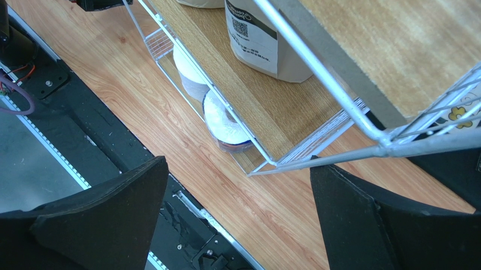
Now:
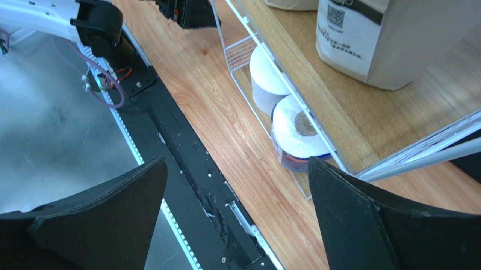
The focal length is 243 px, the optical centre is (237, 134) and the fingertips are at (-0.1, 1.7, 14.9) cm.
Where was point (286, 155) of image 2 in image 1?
[222, 143]
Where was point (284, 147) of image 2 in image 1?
[218, 136]
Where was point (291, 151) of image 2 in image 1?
[225, 139]
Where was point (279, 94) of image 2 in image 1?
[206, 84]
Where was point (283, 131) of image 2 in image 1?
[215, 121]
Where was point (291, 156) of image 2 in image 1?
[226, 143]
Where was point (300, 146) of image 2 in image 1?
[233, 133]
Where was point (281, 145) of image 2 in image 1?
[215, 134]
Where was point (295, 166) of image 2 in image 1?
[232, 149]
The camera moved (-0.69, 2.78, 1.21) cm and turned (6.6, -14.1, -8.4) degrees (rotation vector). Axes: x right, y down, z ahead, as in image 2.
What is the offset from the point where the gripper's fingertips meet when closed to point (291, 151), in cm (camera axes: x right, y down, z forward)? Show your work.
In image 1: (225, 139)
Lens distortion: small
Without the rotation = (225, 139) rotated by (-6.6, 14.1, 8.4) degrees = (283, 170)
Parallax in y = 170 − 151 = 19 px
Pixels from centre = 170 − 134 = 36 px
Depth = (focal length × move down − pixels from centre × move ahead) / parallax = (243 × 2.78 − 36 × 1.21) / 19 = (675.54 − 43.56) / 19 = 631.98 / 19 = 33.3 cm
Right of the camera = (x − centre x) × depth / focal length = (291 − 237) × 33.3 / 243 = 7.4 cm
Down from the camera = (y − centre y) × depth / focal length = (151 − 134) × 33.3 / 243 = 2.3 cm
Offset = (right, down, depth) − fingertips = (7.4, 2.3, 33.3) − (-0.1, 1.7, 14.9) = (7.5, 0.6, 18.4) cm
Is that point where the fingertips would close? no
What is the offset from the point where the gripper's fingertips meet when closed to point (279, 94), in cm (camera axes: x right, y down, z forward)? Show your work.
In image 1: (206, 84)
Lens distortion: small
Without the rotation = (206, 84) rotated by (-6.6, 14.1, 8.4) degrees = (271, 113)
Parallax in y = 113 − 94 = 19 px
Pixels from centre = 113 − 134 = -21 px
Depth = (focal length × move down − pixels from centre × move ahead) / parallax = (243 × 2.78 − (-21) × 1.21) / 19 = (675.54 − (-25.41)) / 19 = 700.95 / 19 = 36.9 cm
Right of the camera = (x − centre x) × depth / focal length = (279 − 237) × 36.9 / 243 = 6.4 cm
Down from the camera = (y − centre y) × depth / focal length = (94 − 134) × 36.9 / 243 = -6.1 cm
Offset = (right, down, depth) − fingertips = (6.4, -6.1, 36.9) − (-0.1, 1.7, 14.9) = (6.5, -7.8, 22.0) cm
Is that point where the fingertips would close? no
